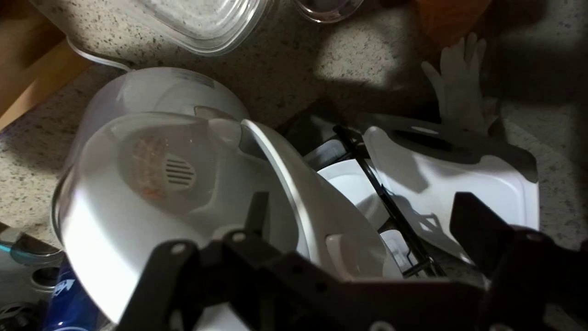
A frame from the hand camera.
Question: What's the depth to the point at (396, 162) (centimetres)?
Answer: approx. 51.3 cm

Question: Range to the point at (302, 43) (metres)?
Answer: approx. 0.559 m

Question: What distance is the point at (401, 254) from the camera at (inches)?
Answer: approx. 19.9 in

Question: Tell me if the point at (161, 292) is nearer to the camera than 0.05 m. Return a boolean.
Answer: false

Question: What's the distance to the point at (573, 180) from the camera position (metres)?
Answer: approx. 0.670 m

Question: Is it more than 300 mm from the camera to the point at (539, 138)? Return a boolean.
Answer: true

